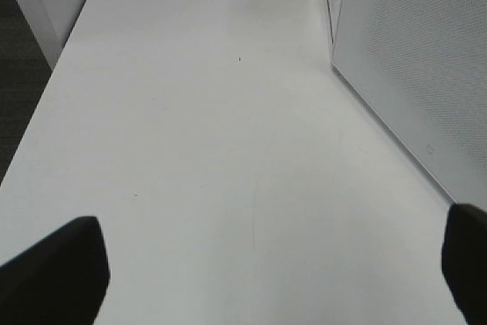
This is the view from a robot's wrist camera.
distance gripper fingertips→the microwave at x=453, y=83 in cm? 30.2cm
